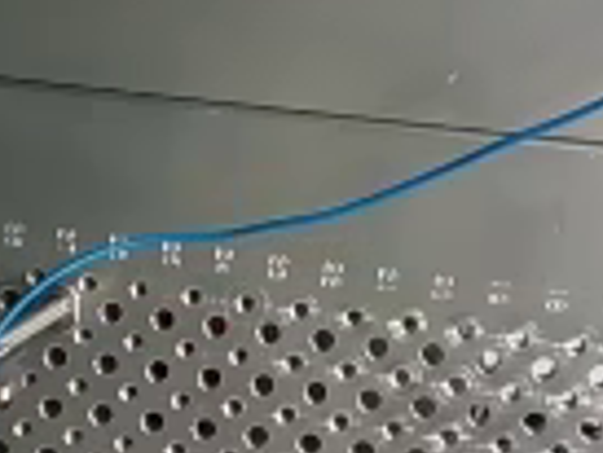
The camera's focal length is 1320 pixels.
Query: Based on this photo, what's the distance between pixel (279, 41) and pixel (178, 72)? (in centimeters) Reply in plain English.
Result: roughly 3.8 centimeters
Query: Range to pixel (279, 41)? (in centimeters) Reply in plain English.
Result: It's 47.8 centimeters away.
Query: distance camera pixel (336, 411)
(in centimeters) Reply in plain English.
Result: That's 48.9 centimeters.
Query: Say the depth of pixel (534, 230). (in centimeters) Reply in plain English.
Result: Roughly 47.9 centimeters from the viewpoint.
Query: depth of pixel (178, 72)
(in centimeters) Reply in plain English.
Result: The camera is 48.1 centimeters from pixel (178, 72).
Query: Distance of pixel (464, 376) from camera < 90 centimeters?
Result: Yes.
Query: I want to know how far pixel (327, 310) is from the camera. (in centimeters) Reply in plain English.
Result: Approximately 48.6 centimeters.
Query: How far away from the viewer does pixel (275, 195) sit? (in centimeters) Reply in plain English.
Result: Estimated at 48.4 centimeters.
